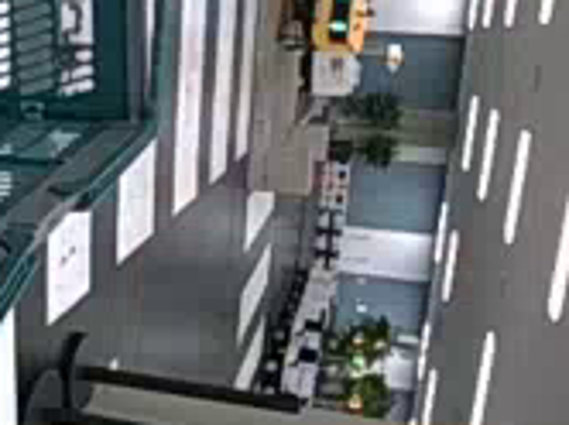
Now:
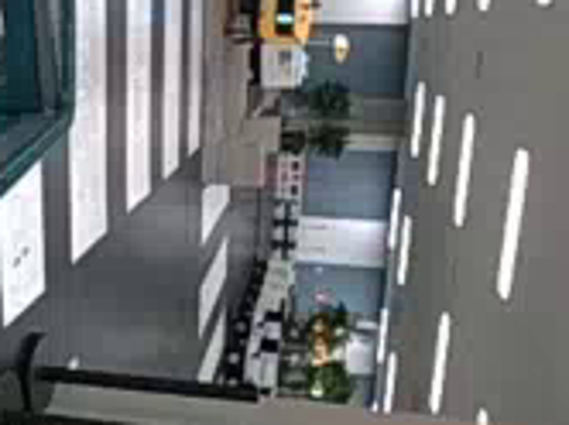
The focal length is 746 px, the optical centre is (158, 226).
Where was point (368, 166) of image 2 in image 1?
[416, 178]
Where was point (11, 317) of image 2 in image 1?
[56, 315]
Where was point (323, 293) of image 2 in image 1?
[365, 304]
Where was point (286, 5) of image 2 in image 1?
[340, 12]
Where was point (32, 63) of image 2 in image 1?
[121, 70]
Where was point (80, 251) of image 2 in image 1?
[125, 252]
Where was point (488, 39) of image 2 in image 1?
[548, 53]
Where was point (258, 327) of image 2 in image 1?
[297, 336]
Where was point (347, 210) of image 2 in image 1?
[393, 222]
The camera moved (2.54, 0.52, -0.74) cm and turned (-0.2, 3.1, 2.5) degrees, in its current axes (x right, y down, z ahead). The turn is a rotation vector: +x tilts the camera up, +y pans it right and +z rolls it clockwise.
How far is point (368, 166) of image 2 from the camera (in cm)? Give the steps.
Match in image 1: (416, 178)
Lens distortion: small
Corrected for the turn = (416, 178) rotated by (0.2, -3.1, -2.5) degrees = (369, 166)
Shift in x = 369 - 368 = 1 px, too small to triangulate
Depth by eye ≈ 1244.1 cm
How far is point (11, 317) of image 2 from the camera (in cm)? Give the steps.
Match in image 1: (56, 315)
Lens distortion: small
Corrected for the turn = (56, 315) rotated by (0.2, -3.1, -2.5) degrees = (19, 318)
Shift in x = 19 - 11 = 8 px, too small to triangulate
Depth by eye ≈ 272.7 cm
